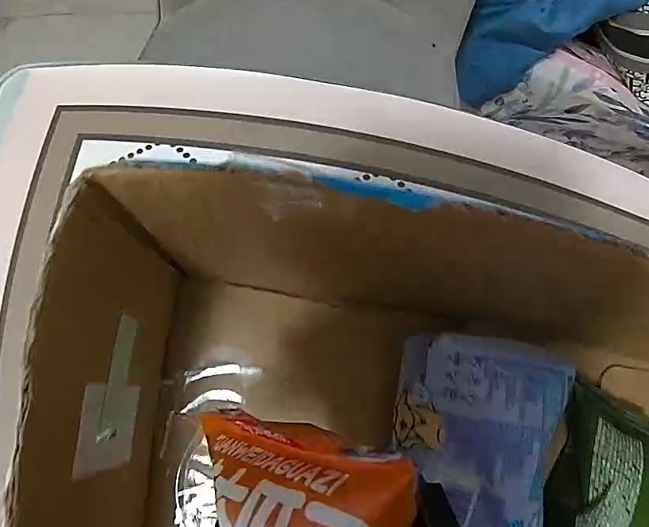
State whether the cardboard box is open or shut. The cardboard box is open at the top.
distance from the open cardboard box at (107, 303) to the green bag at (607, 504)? 20 cm
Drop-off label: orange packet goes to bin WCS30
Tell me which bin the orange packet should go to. The orange packet should go to bin WCS30.
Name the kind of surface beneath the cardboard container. It rests on a pale surface with a rounded corner and a grey-brown border.
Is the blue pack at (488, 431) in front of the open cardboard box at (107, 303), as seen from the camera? no
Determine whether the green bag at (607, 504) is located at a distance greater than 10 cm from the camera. yes
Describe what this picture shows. An open cardboard box holds an orange packet with white lettering, a blue pack and a green item, with some fabric and a shoe in the background.
